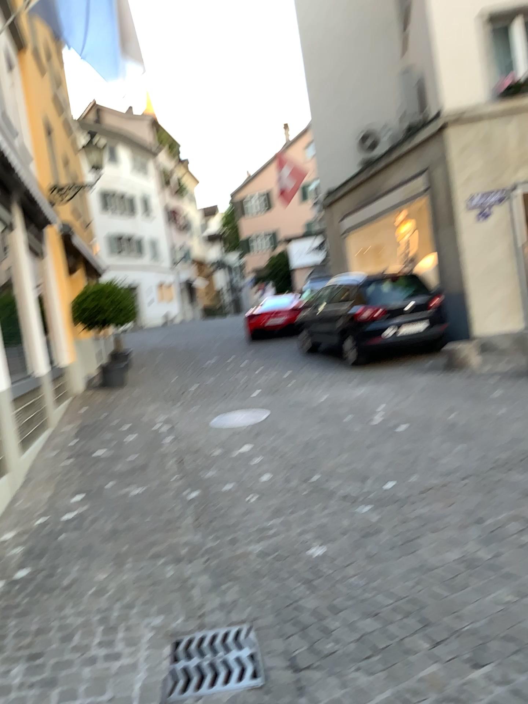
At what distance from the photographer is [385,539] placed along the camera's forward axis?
3.39 m

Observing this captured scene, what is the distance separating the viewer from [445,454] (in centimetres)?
485

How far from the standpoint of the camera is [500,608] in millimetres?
2553

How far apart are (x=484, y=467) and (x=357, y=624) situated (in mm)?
2273

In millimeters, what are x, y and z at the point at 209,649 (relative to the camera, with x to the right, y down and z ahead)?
(-235, 1334, 2557)

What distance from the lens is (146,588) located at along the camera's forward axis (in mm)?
3156

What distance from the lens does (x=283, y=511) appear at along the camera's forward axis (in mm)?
4039

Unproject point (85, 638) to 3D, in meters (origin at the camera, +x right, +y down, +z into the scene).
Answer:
(-0.82, 1.36, 2.71)

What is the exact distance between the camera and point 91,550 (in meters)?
3.73

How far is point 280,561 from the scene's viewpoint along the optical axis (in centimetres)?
328

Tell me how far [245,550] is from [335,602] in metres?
0.87

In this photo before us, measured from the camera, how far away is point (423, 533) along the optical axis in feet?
11.2

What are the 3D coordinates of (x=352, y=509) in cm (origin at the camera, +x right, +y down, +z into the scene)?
(60, 111, 394)

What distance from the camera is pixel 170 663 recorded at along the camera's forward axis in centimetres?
248
